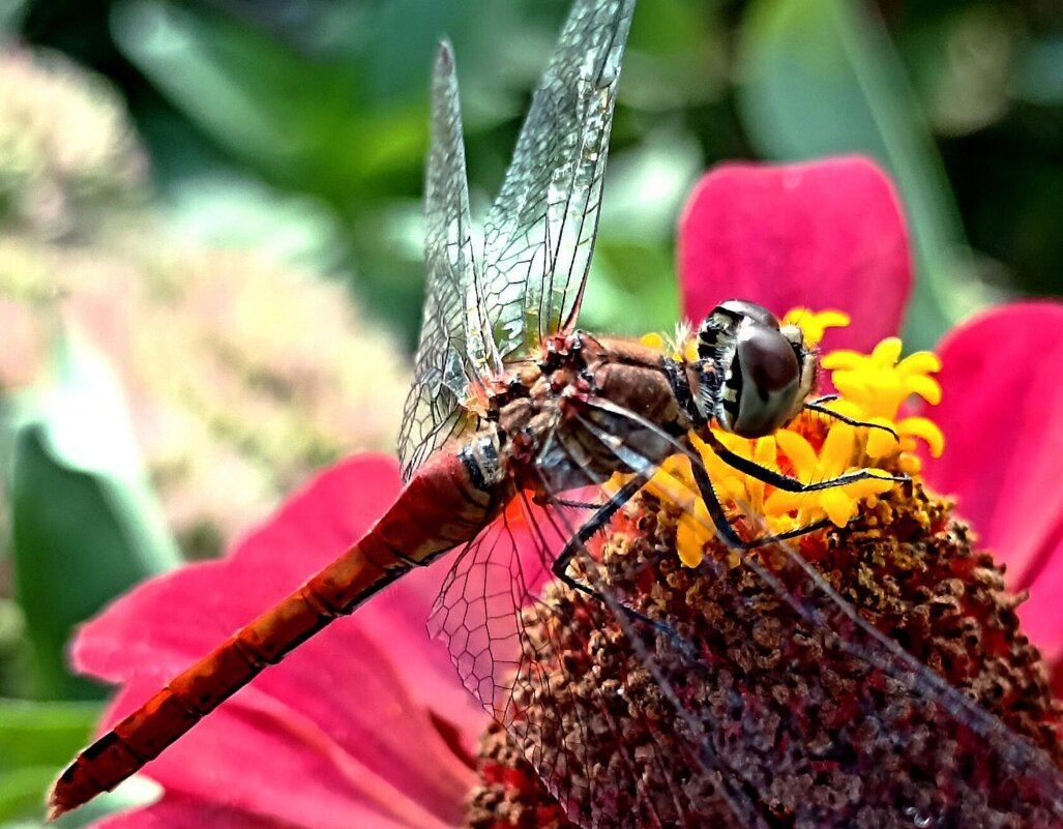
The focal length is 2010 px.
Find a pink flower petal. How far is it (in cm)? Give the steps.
Pixel: (798, 244)
Edge pixels: (679, 224), (909, 262)
Span in the image = √((909 - 679)² + (262 - 224)²) = 233 px
Real span ≈ 1.3 cm
Distance = focal length × real span / span in the image = 2010 × 1.3 / 233 = 11.2 cm
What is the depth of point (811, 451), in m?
0.096
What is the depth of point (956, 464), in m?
0.111
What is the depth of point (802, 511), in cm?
9.3
